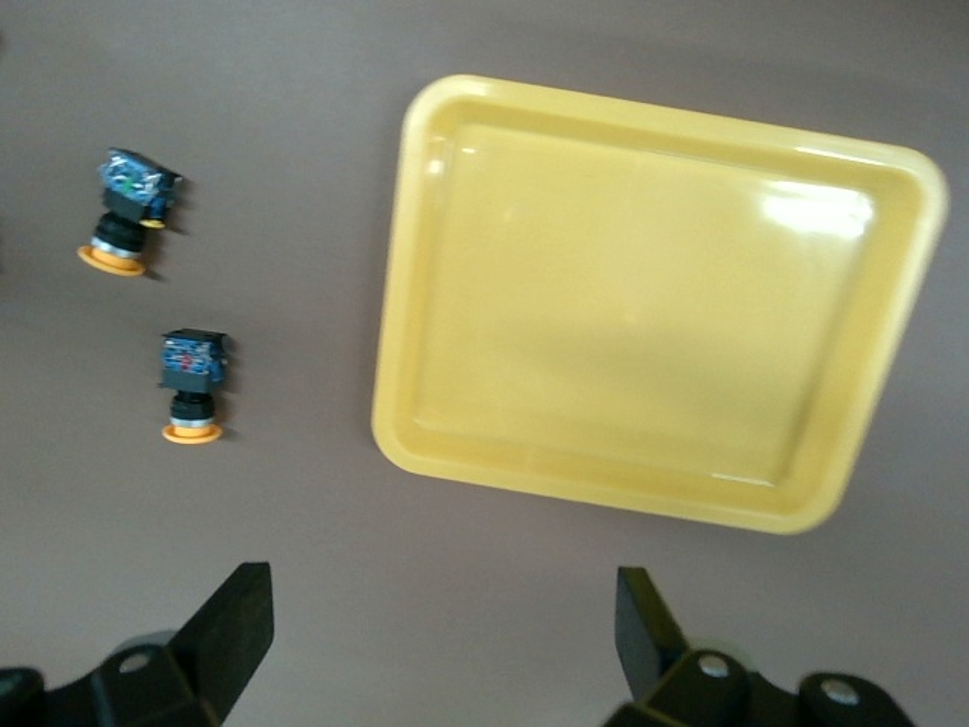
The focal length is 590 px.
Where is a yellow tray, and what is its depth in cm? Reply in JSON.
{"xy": [454, 453], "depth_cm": 42.7}
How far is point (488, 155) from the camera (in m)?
0.386
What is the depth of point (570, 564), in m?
0.465
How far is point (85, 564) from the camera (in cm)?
49.3
